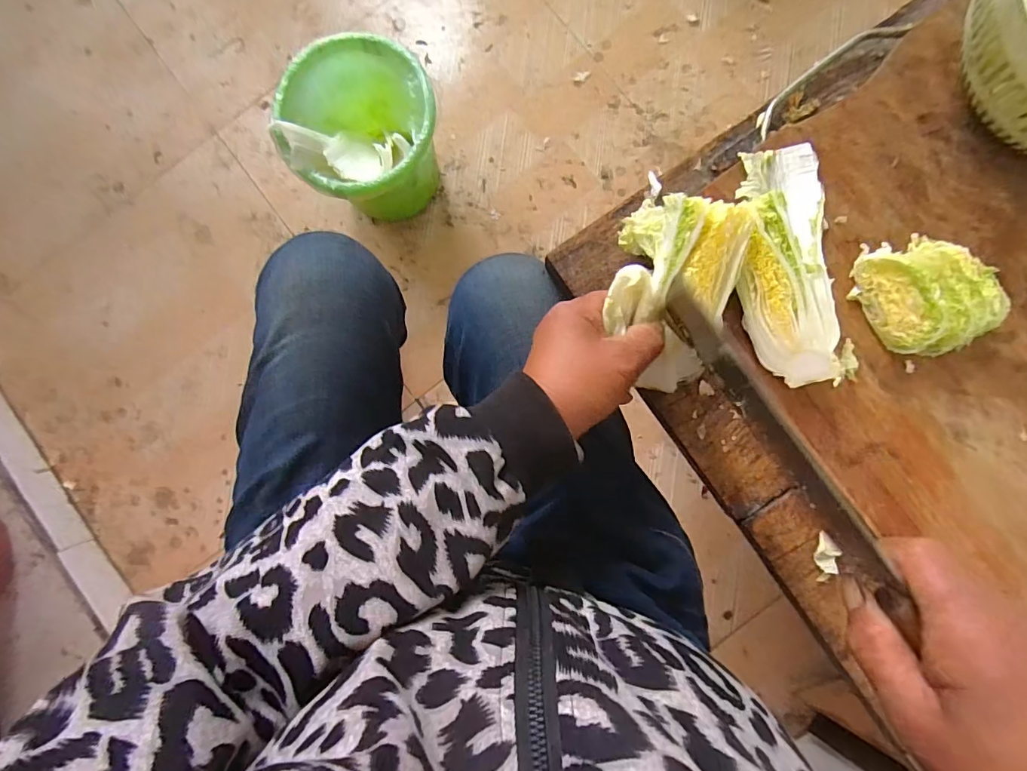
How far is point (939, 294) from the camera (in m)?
0.30
